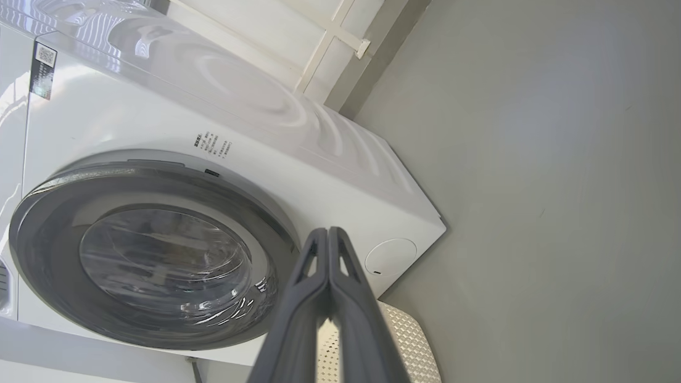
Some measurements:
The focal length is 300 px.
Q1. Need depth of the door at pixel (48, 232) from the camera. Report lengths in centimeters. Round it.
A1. I'd say 38 centimeters.

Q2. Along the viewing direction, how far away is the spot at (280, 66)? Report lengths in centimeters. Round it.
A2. Approximately 105 centimeters.

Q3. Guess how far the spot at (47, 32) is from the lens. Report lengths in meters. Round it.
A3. Roughly 0.31 meters from the viewpoint.

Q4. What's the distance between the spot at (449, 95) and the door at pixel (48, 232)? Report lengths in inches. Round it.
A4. Around 31 inches, point to point.

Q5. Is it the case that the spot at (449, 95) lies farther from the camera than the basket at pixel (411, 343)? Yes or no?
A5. yes

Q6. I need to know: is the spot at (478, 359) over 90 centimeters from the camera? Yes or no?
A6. no

